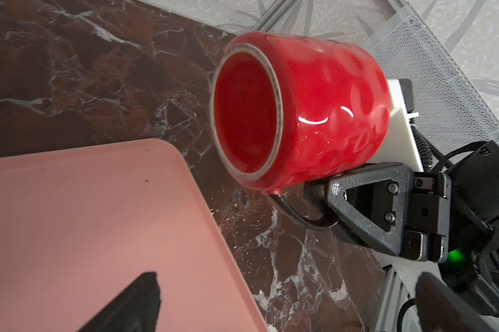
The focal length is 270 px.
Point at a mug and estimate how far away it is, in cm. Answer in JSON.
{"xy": [323, 117], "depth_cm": 13.2}
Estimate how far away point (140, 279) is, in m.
0.087
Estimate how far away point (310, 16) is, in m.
0.762
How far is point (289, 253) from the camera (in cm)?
45.1
